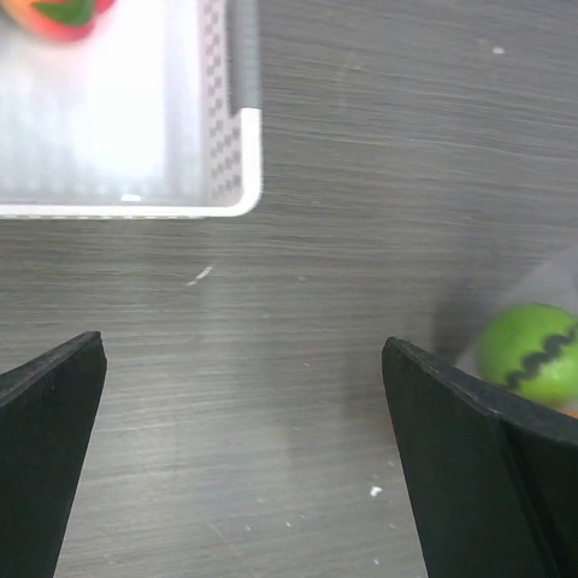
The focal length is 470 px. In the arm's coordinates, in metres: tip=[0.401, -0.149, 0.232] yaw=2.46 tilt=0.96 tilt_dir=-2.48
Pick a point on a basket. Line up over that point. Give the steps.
Basket: at (225, 121)
Going straight down, the gripper lands at: (155, 325)
Error right in the image ~ 0.035 m
Error up in the image ~ 0.136 m
Image right, in the arm's axes = (cos(yaw), sin(yaw)) = (cos(2.46), sin(2.46)) = (-0.777, 0.630)
Image up, in the arm's axes = (-sin(yaw), cos(yaw)) = (-0.630, -0.777)
Move = error right * image right + error up * image up = 0.035 * (-0.777, 0.630) + 0.136 * (-0.630, -0.777) = (-0.113, -0.084) m
Target = tip + move = (0.401, -0.149) + (-0.113, -0.084) = (0.288, -0.233) m
Distance to move = sqrt((-0.113)**2 + (-0.084)**2) = 0.141 m
Lined up before the move (within 0.02 m)? 0.141 >= 0.02, so no
